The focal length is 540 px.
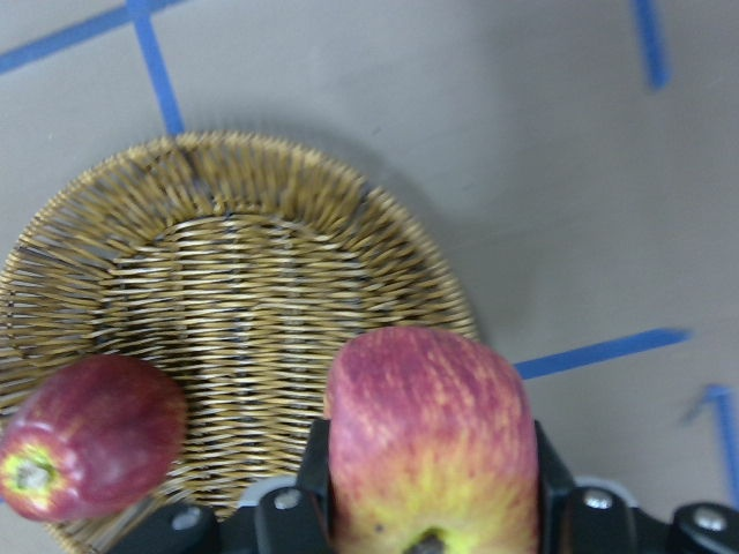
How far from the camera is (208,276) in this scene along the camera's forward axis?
11.05 inches

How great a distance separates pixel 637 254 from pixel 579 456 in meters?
0.112

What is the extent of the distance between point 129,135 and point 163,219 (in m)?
0.052

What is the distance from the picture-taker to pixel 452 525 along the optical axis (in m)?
0.117

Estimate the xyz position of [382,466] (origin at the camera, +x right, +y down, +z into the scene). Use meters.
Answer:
(0.001, 0.041, 0.117)

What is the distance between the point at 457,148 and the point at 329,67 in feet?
0.245

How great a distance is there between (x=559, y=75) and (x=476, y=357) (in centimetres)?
17.7

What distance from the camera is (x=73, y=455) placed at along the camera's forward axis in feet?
0.741

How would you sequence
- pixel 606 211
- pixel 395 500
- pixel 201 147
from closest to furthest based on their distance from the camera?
pixel 395 500 → pixel 201 147 → pixel 606 211

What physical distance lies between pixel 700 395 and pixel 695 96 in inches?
5.88

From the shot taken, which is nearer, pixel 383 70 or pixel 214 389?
pixel 383 70

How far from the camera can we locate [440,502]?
0.116 meters

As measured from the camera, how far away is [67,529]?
271 millimetres

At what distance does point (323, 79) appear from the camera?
26.7 cm

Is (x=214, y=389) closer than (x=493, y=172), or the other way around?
(x=493, y=172)

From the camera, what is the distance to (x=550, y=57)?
25.5cm

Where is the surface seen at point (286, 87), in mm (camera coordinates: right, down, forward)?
(-46, -95, 269)

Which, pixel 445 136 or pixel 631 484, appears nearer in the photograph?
pixel 445 136

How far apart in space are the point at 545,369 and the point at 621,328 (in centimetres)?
4.4

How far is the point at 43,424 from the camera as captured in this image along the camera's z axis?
227 millimetres

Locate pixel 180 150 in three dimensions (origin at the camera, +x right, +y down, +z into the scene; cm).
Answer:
(-9.1, -5.8, 24.6)

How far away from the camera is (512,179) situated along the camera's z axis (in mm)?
267

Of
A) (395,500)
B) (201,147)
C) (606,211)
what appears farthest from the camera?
(606,211)
